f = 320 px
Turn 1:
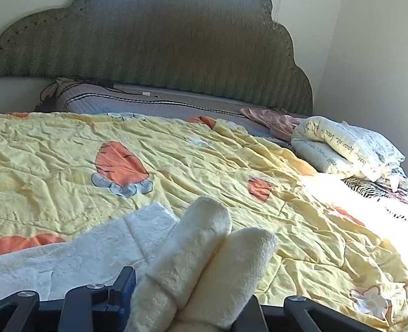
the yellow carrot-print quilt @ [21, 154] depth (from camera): 1.5ft
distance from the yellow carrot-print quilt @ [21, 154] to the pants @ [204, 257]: 1.6ft
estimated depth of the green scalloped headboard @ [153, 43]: 4.8ft
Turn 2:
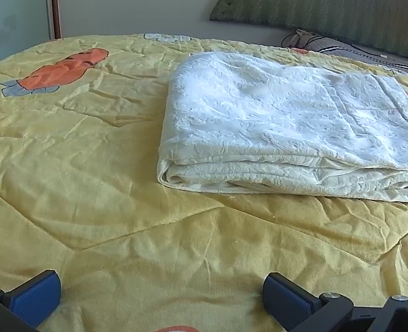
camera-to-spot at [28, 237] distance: 0.5ft
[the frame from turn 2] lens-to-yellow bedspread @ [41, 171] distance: 0.7ft
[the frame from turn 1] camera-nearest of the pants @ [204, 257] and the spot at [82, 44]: the pants @ [204, 257]
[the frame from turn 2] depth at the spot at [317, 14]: 4.1ft
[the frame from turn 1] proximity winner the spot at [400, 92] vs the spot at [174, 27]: the spot at [174, 27]
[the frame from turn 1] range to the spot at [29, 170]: 1.4ft
